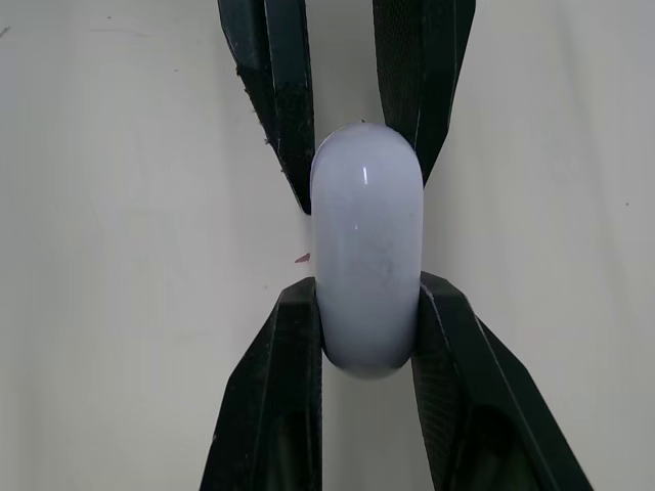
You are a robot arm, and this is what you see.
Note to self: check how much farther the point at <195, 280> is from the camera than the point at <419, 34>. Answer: 8.2 cm.
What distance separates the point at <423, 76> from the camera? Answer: 8.0 cm.
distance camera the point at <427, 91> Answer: 8.1 cm.
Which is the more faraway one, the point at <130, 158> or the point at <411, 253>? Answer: The point at <130, 158>.
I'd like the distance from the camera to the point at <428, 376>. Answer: 7.3 cm.
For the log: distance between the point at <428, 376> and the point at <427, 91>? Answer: 5.6 cm.
